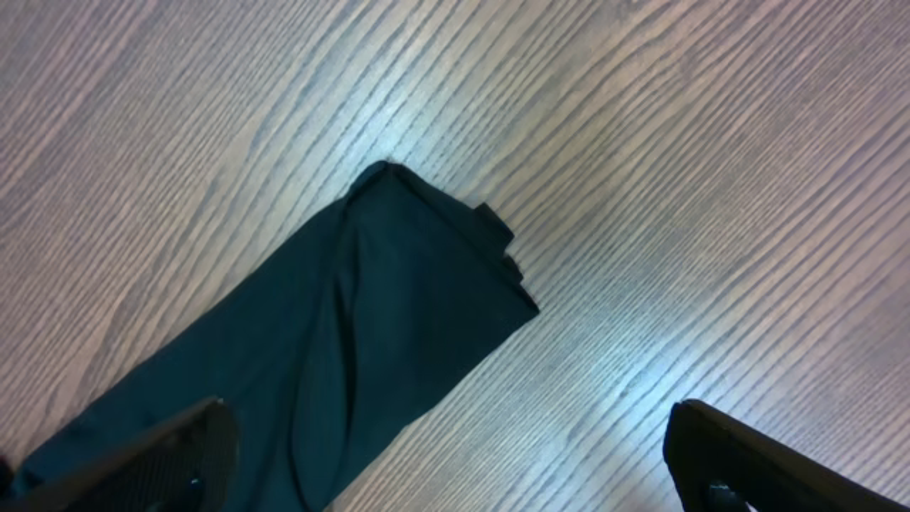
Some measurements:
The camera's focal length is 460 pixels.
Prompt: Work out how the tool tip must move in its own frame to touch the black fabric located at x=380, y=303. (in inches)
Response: 1.8 inches to the left; 3.0 inches down; 7.0 inches forward

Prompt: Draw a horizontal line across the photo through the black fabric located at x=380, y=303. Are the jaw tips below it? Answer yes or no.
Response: yes

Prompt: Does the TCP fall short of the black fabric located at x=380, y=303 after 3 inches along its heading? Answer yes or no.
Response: yes

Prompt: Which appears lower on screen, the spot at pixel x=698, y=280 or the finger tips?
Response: the finger tips

